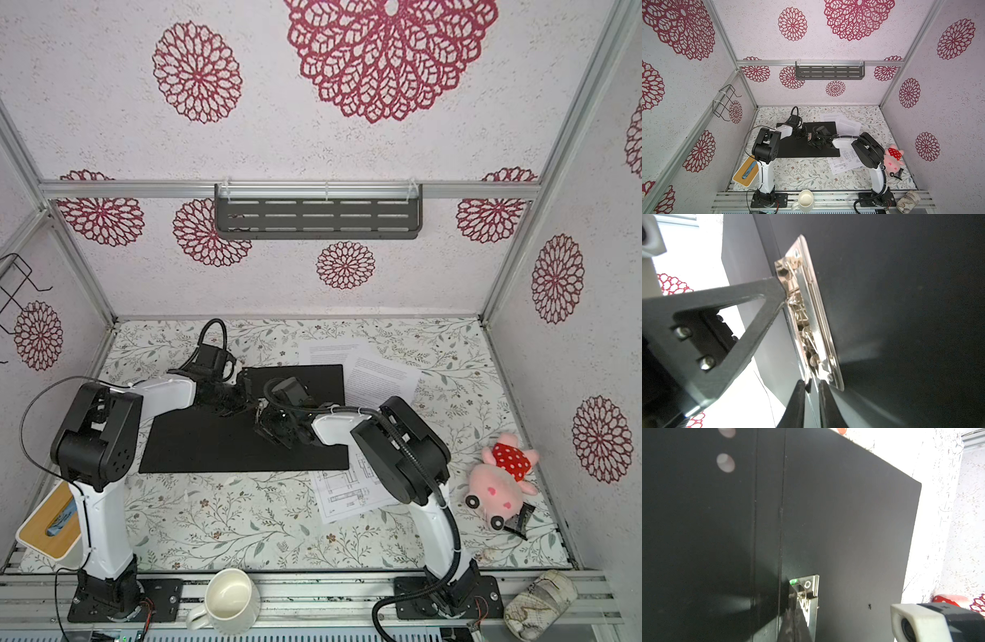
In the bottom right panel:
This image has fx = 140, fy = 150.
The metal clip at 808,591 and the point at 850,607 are 72 mm apart.
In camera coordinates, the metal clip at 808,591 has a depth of 108 mm.
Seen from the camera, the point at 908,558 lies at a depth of 258 mm.
